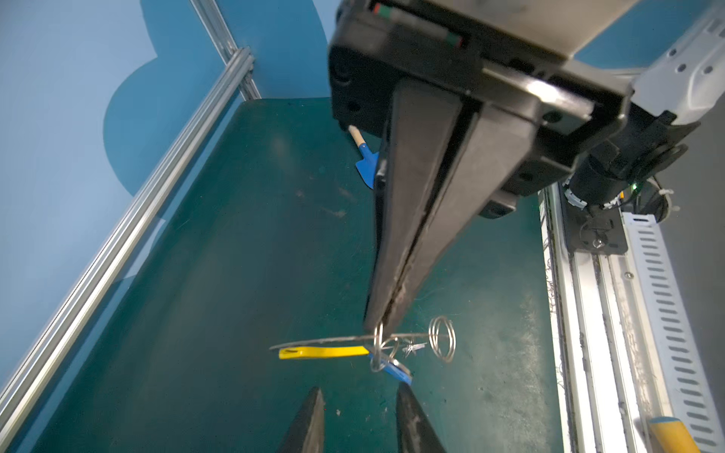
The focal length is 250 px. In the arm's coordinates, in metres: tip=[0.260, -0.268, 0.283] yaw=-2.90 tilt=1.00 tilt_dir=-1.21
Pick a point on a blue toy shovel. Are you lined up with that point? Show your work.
Blue toy shovel: pixel (366, 165)
Where the gripper would land if it went straight down: (396, 393)
Offset right in the image ≈ -0.031 m
Offset up in the image ≈ 0.363 m
Image right, in the arm's axes = (cos(yaw), sin(yaw)) = (cos(-2.90), sin(-2.90)) = (-0.971, -0.239)
Image up, in the arm's axes = (-sin(yaw), cos(yaw)) = (0.239, -0.971)
Move = offset right * image right + offset up * image up = -0.031 * (-0.971, -0.239) + 0.363 * (0.239, -0.971) = (0.117, -0.345) m
Target = tip + move = (0.260, -0.268) + (0.117, -0.345) = (0.377, -0.613) m
Length of the move = sqrt(0.117^2 + (-0.345)^2) = 0.364 m
Lined up (within 0.02 m)? 0.364 >= 0.02, so no
